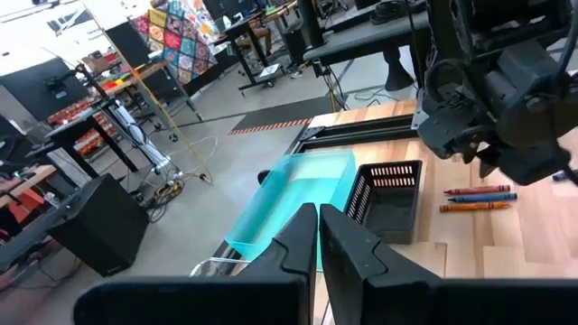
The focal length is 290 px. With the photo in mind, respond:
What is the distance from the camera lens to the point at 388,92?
2802 millimetres

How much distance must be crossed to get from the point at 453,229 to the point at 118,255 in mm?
2415

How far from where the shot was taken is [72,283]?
2.357m

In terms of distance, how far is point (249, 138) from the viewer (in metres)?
3.300

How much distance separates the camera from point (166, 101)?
4850 millimetres

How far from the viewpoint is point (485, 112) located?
0.322 m

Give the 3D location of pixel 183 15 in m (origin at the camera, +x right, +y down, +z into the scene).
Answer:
(-2.096, -2.908, 5.650)

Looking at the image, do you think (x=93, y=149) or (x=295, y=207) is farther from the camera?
(x=93, y=149)

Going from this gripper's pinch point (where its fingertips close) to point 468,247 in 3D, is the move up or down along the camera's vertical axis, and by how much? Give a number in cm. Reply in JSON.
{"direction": "down", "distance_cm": 9.5}

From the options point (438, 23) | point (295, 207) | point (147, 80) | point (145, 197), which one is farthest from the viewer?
point (147, 80)

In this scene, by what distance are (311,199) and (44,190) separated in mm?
2718

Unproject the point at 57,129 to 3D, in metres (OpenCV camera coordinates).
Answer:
(-2.233, -0.339, 2.759)

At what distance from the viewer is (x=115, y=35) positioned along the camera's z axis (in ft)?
14.470

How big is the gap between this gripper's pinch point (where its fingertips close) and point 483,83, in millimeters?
280

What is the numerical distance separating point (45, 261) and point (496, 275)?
358.0 centimetres

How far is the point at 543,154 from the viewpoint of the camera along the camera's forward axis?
0.304 metres

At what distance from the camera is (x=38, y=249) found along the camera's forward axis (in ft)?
8.734

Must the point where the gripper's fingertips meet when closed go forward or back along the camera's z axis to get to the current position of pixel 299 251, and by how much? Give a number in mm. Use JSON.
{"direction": "back", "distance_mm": 41}

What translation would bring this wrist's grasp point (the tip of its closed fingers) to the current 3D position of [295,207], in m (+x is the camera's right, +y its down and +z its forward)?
(-0.001, 0.071, 0.516)

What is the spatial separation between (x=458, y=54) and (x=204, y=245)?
2.003 m

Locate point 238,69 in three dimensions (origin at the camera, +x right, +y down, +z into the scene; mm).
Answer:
(-1075, -1945, 5969)

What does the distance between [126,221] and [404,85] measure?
271.6cm

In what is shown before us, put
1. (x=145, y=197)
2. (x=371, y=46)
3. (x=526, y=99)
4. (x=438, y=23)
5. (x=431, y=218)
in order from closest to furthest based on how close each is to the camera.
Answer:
(x=526, y=99)
(x=431, y=218)
(x=438, y=23)
(x=371, y=46)
(x=145, y=197)

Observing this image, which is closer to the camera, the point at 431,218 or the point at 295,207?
the point at 431,218

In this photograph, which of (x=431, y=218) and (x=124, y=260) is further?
(x=124, y=260)

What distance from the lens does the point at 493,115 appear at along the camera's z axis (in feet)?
0.981

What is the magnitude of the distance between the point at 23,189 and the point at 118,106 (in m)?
1.354
